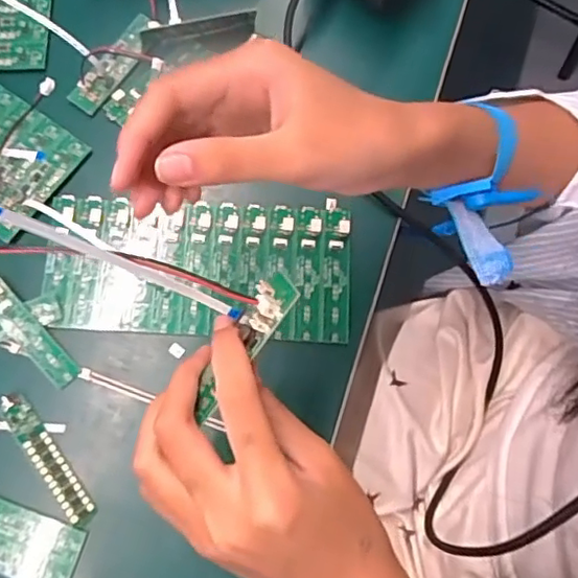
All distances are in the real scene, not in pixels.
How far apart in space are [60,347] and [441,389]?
0.920ft

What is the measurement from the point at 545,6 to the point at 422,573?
1026 millimetres

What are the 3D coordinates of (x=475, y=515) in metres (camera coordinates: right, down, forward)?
(0.126, 0.154, 0.451)

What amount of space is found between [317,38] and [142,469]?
1.115 feet

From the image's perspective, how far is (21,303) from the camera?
1.203 ft

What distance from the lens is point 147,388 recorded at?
0.369m

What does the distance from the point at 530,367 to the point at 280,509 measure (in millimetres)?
314

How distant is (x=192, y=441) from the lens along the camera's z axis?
0.249m

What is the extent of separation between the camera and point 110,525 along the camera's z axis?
0.353 metres

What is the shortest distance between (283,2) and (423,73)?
0.393 feet

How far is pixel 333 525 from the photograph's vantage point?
0.830 ft

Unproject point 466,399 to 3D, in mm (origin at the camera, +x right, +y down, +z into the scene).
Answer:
(132, 81, 483)

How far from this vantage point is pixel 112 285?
1.236 feet

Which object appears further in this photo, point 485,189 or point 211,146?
point 485,189

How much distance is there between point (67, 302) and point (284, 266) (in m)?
0.138

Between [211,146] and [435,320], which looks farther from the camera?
[435,320]

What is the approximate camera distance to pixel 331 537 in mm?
252

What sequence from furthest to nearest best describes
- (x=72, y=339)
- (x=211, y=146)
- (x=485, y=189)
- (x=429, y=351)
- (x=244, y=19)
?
1. (x=429, y=351)
2. (x=244, y=19)
3. (x=72, y=339)
4. (x=485, y=189)
5. (x=211, y=146)

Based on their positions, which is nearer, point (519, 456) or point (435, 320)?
point (519, 456)

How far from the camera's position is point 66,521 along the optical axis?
1.151 feet

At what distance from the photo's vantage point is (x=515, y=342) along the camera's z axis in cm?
49.8

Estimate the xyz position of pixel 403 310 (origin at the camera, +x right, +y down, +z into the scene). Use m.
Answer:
(0.096, 0.017, 0.537)

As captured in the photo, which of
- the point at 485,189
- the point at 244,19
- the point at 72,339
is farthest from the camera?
the point at 244,19
